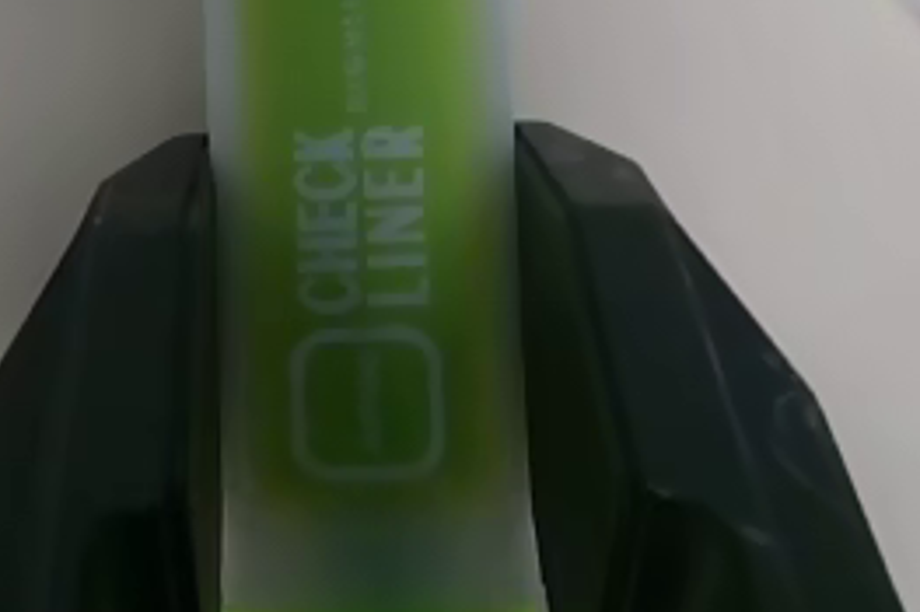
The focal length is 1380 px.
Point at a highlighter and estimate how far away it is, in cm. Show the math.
Position in the image: (348, 57)
Endpoints: (221, 207), (514, 186)
Apparent size = sqrt((514 - 221)^2 + (207 - 186)^2) = 294 px
Real size: about 2.4 cm
Distance = focal length * real size / apparent size = 1380 * 2.4 / 294 = 11.3 cm
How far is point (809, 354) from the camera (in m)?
0.158
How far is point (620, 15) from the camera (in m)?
0.161
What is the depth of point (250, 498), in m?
0.107
